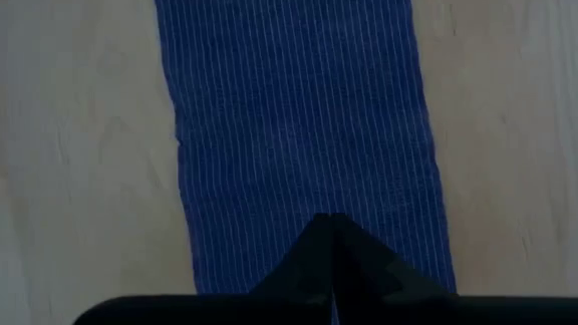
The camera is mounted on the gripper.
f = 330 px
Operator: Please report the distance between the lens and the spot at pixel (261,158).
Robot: 13.5cm.
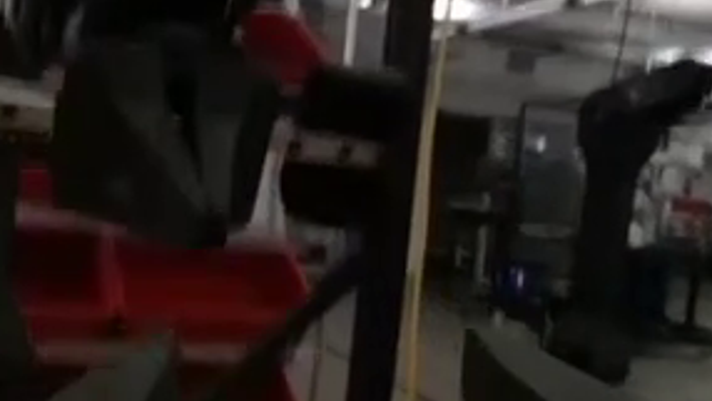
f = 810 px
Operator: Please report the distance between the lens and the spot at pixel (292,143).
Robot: 30.3cm.
